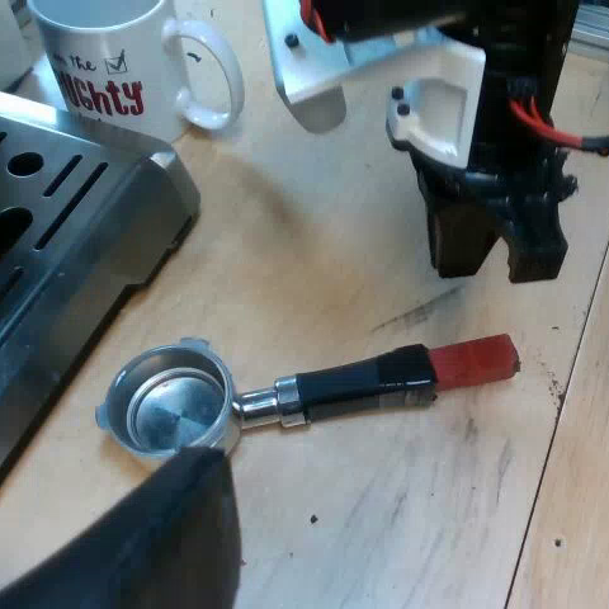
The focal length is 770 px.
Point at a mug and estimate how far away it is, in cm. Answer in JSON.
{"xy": [116, 56], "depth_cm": 44.6}
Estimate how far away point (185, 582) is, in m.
0.097
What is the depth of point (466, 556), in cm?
37.4
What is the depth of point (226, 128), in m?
0.530
